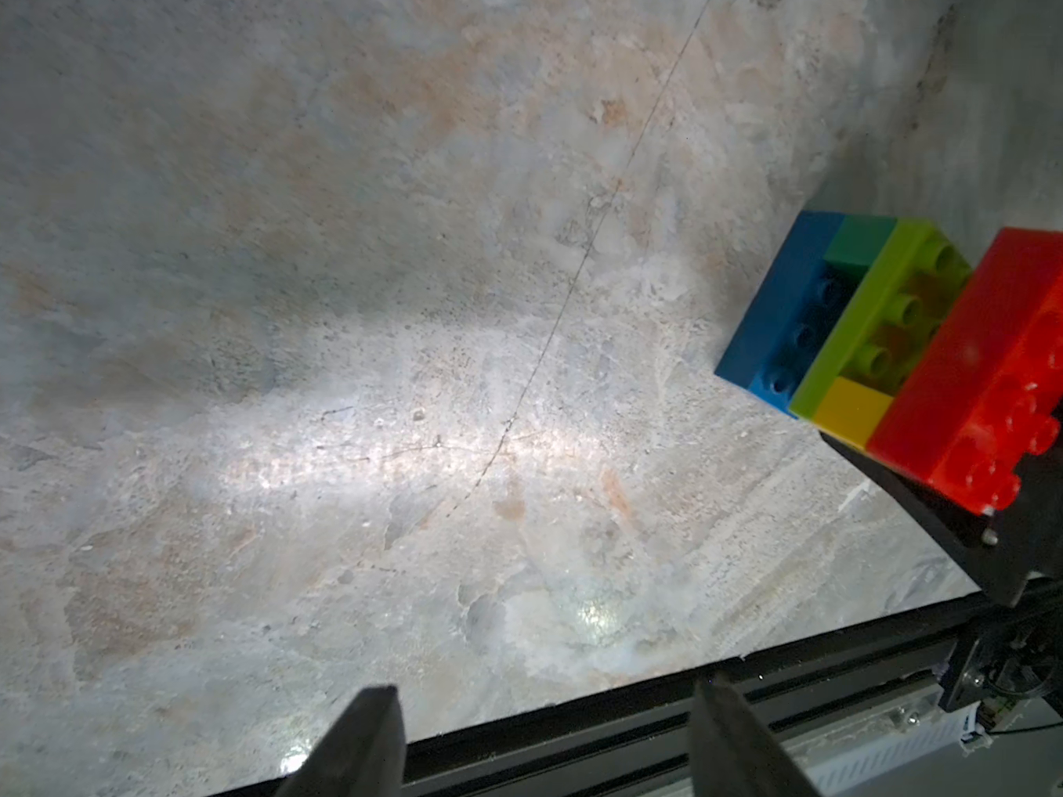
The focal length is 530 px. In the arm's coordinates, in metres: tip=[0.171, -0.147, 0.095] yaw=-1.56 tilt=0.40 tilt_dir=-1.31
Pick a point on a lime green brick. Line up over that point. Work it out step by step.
Lime green brick: at (905, 297)
Where the gripper would land: (440, 479)
Error right in the picture: about 0.133 m
Error up in the picture: about 0.054 m
Picture right, in the arm's axes = (cos(yaw), sin(yaw)) = (cos(-1.56), sin(-1.56)) = (0.011, -1.000)
Picture up, in the arm's axes = (-sin(yaw), cos(yaw)) = (1.000, 0.011)
Move = error right * picture right + error up * picture up = 0.133 * (0.011, -1.000) + 0.054 * (1.000, 0.011) = (0.055, -0.132) m
Goal = tip + move = (0.171, -0.147) + (0.055, -0.132) = (0.226, -0.279) m
Distance to move = sqrt(0.055^2 + (-0.132)^2) = 0.143 m
Lined up already (within 0.02 m)? 0.143 >= 0.02, so no
